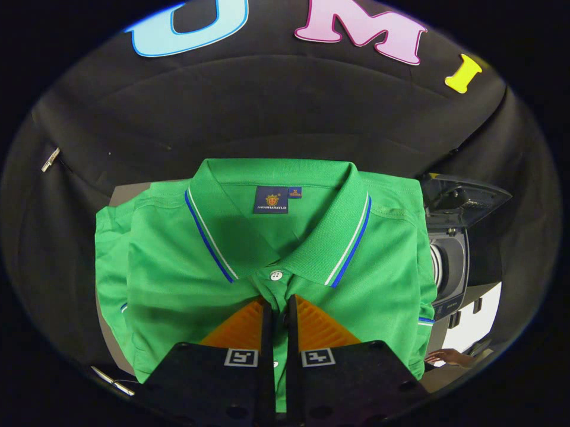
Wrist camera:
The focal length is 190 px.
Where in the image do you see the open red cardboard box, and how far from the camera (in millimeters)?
Not in frame

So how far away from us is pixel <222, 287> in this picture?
137 millimetres

